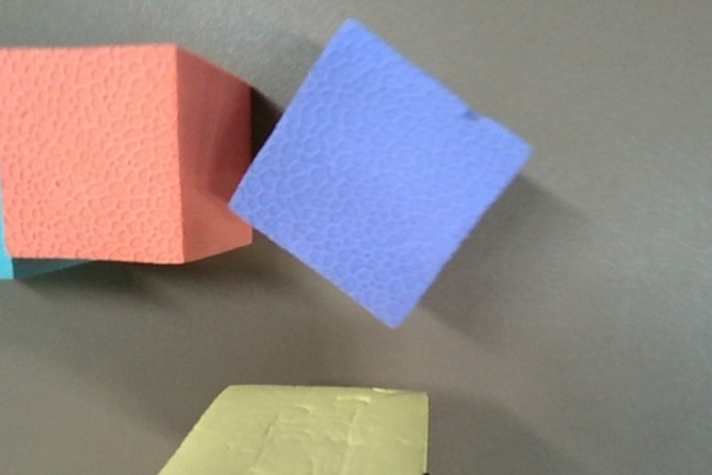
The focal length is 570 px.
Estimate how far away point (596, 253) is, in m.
0.200
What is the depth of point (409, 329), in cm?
21.8
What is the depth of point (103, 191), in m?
0.160
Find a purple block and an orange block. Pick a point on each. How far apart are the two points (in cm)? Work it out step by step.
Purple block: at (378, 173), depth ≈ 14.8 cm
Orange block: at (122, 141), depth ≈ 15.6 cm
Gap in the image plane ≈ 7.2 cm
Depth gap = 15.6 − 14.8 = 0.8 cm
Straight-line distance = √(gap in the image plane² + depth gap²) = √(7.2² + 0.8²) = 7.2 cm
